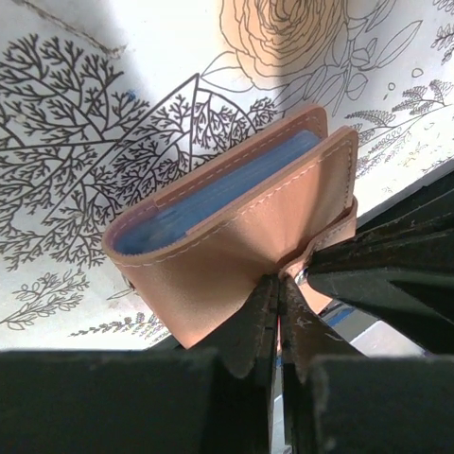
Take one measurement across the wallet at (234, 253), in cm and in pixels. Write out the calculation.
Actual size ≈ 7.6 cm
Endpoints: (147, 305), (353, 183)
Size in pixels = √((353 - 147)² + (305 - 183)²) = 239 px
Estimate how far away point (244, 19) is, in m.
0.092
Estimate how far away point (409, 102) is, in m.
0.157
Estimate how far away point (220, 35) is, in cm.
9.1
